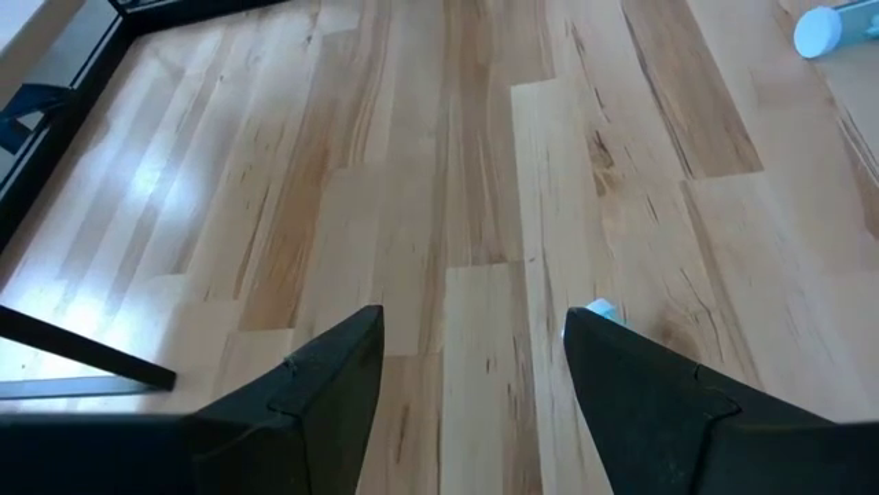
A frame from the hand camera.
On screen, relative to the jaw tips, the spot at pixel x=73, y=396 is lower.
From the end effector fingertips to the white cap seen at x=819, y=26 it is 30 cm.
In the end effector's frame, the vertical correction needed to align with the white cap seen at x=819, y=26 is 9 cm up.
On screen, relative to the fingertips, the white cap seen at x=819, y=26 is higher.
